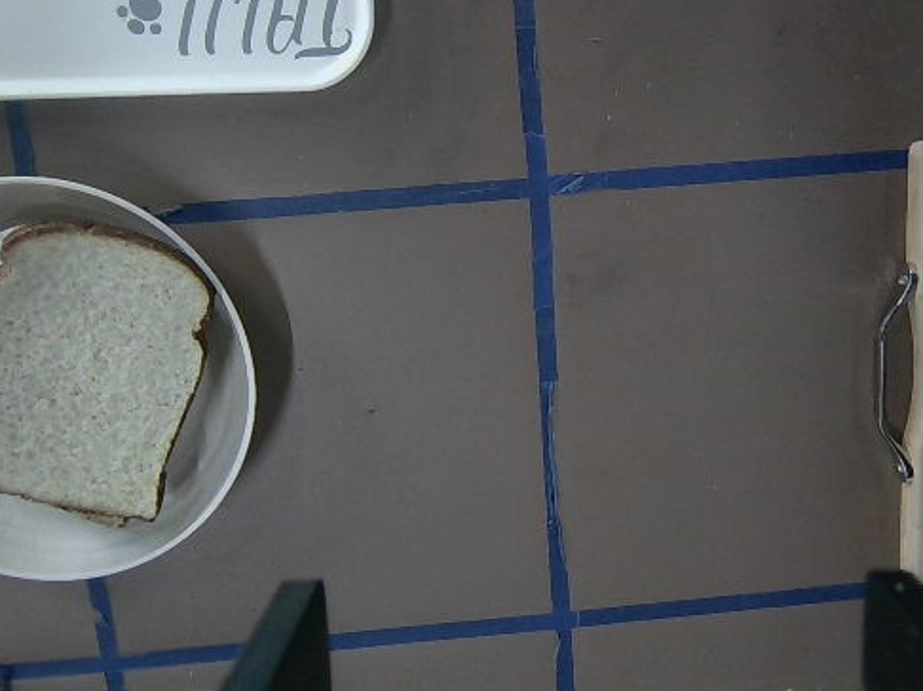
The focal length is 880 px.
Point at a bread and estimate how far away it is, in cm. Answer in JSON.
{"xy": [75, 361], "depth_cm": 40.1}
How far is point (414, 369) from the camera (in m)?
0.452
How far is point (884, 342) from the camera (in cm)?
46.1
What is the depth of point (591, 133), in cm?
43.4
